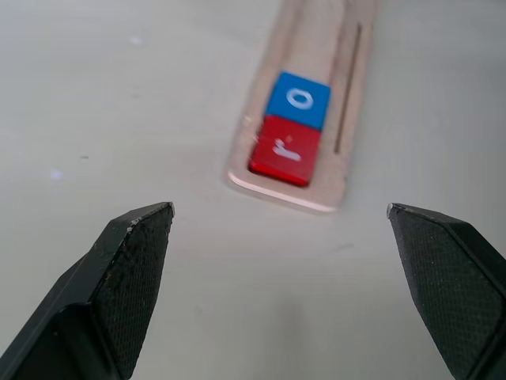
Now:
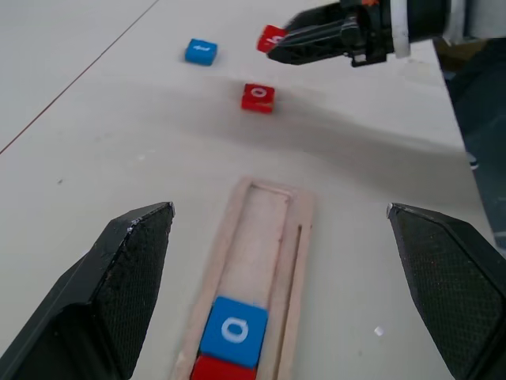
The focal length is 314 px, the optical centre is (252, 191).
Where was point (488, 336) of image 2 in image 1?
on the gripper
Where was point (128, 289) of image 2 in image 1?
on the gripper
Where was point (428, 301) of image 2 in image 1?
on the gripper
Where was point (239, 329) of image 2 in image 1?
[304, 99]
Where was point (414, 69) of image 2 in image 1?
out of view
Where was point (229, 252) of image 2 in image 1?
[288, 43]
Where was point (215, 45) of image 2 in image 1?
out of view
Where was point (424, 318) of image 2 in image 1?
on the gripper
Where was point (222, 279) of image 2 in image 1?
[283, 64]
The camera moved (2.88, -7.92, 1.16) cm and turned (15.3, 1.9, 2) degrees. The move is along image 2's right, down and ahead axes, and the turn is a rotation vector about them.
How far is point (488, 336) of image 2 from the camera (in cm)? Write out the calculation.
In image 1: it moves with the camera, so can't triangulate
Depth ≈ 6.0 cm
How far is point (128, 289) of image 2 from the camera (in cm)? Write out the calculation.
In image 1: it moves with the camera, so can't triangulate
Depth ≈ 6.9 cm
